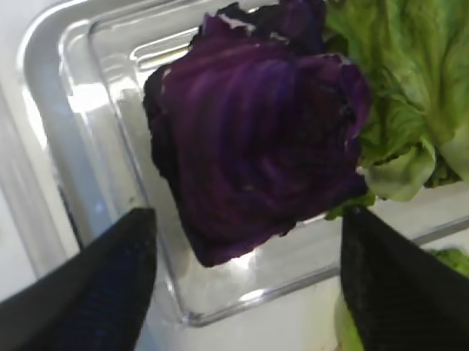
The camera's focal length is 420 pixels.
- To get my fingers lined up with the tray located at <91, 50>, which way and how far do I move sideways (millimetres)? Return JSON. Use signs: + is right.
- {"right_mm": -79}
- To get my fingers lined up with the cabbage located at <257, 115>, which way and how far do I move sideways (millimetres)? Return JSON. Use signs: + is right.
- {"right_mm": 5}
- Which way in the onboard image, up or down, gets the tool pointing at the cabbage located at <257, 115>? Return JSON.
- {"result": "up"}
- what's the forward distance to the cabbage located at <257, 115> from the fingertips along the gripper's axis
[millimetres] Return JSON.
- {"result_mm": 71}
- Along the gripper's pointing direction, how far is the fingertip plane from the tray located at <91, 50> (millimetres)? Return JSON.
- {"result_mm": 118}
- Given the wrist camera frame, should the end effector be moved up or down to point directly at the tray located at <91, 50>? Return JSON.
- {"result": "up"}
